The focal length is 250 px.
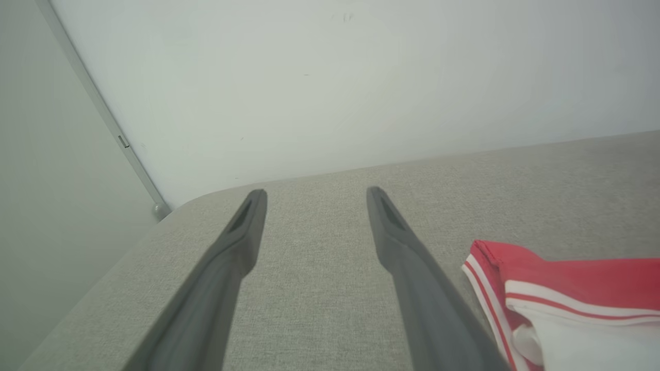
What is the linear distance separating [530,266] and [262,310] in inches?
9.13

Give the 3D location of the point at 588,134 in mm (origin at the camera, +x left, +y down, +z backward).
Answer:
(-589, -96, -548)

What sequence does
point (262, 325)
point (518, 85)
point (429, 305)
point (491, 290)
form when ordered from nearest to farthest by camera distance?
point (429, 305)
point (491, 290)
point (262, 325)
point (518, 85)

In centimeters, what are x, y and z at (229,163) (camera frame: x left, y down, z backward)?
(28.4, -3.9, -70.7)

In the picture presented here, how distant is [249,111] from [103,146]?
1.349ft

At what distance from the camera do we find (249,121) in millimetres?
637

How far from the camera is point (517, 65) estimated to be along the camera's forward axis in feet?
1.647

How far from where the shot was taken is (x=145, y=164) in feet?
2.462

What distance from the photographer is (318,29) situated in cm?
51.8

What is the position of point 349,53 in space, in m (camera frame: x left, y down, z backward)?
(-0.040, -0.263, -0.532)

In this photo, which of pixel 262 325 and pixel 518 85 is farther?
pixel 518 85

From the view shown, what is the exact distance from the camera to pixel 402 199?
33.4cm

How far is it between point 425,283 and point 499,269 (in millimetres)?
187

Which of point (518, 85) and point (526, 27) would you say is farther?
point (518, 85)

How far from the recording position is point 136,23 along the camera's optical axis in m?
0.551

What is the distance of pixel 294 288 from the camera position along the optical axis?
243mm

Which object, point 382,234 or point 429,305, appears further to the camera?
point 382,234

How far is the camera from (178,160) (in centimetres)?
72.5

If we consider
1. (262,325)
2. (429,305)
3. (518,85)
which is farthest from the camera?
(518,85)

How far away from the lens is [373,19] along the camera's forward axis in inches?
19.59

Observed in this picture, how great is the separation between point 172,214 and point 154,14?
1.468ft

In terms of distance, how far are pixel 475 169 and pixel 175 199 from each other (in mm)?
845

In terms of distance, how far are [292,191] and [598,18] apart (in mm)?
669
